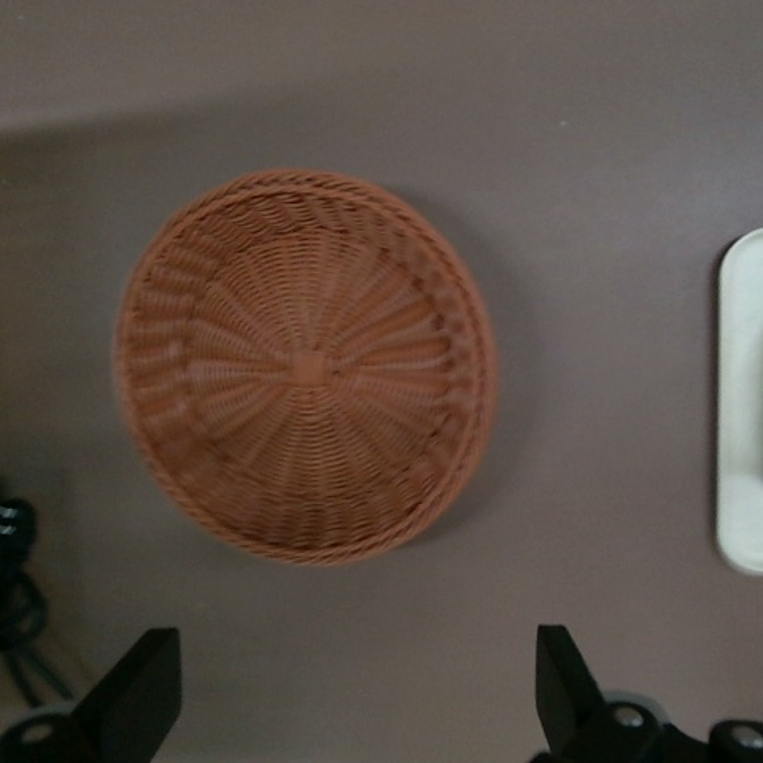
* **the basket near (x=309, y=369) est. width:** 287 mm
* **distance camera to the basket near (x=309, y=369):** 494 mm
